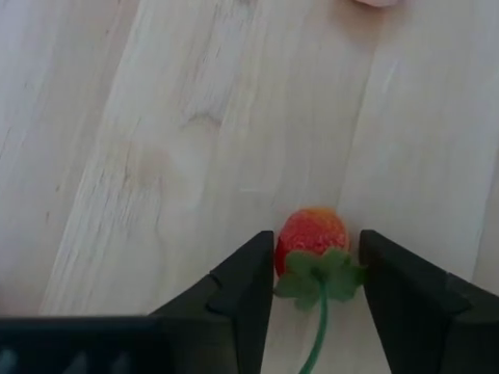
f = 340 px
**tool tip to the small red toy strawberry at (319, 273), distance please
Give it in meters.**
about 0.011 m

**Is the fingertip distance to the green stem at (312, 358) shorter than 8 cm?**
yes

